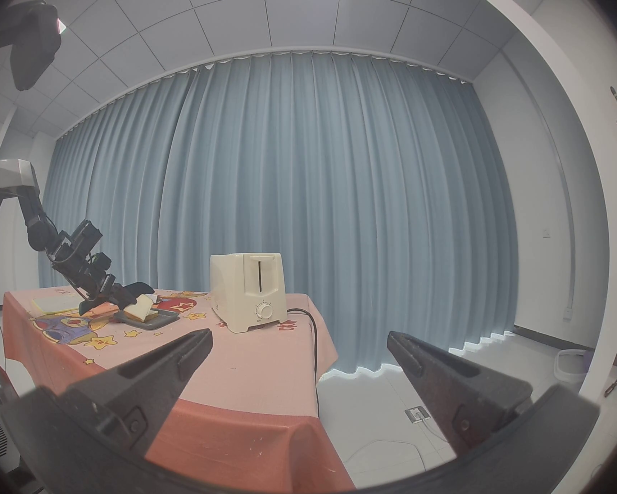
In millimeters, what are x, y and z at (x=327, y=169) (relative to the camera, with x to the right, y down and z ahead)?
(139, -548, 1265)

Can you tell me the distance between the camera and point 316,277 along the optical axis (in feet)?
4.088

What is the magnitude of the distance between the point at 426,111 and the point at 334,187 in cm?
118.0

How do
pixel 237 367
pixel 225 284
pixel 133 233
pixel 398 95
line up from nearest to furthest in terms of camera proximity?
pixel 237 367, pixel 225 284, pixel 133 233, pixel 398 95

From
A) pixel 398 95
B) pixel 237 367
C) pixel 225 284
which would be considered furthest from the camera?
pixel 398 95

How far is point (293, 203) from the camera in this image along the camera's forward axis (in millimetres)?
1223

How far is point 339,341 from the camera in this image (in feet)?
4.011

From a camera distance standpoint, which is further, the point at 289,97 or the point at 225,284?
the point at 289,97

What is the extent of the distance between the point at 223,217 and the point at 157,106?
1511 millimetres

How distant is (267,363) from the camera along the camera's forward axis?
24.6 centimetres

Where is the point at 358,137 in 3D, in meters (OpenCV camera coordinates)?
(0.386, -0.832, 1.282)

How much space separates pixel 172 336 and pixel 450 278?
5.470 feet

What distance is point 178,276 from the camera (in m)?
1.208

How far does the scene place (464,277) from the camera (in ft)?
4.105

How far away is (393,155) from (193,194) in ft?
5.047

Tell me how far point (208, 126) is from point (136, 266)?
4.228 ft

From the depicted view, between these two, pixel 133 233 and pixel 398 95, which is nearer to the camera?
pixel 133 233

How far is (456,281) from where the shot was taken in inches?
49.34

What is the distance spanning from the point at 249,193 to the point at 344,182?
2.176 ft

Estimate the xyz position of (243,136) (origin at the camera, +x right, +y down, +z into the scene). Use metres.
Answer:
(-0.494, -0.844, 1.262)

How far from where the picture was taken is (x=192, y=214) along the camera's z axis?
1.235m

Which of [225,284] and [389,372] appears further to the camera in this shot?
[389,372]

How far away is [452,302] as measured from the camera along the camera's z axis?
125.6 centimetres
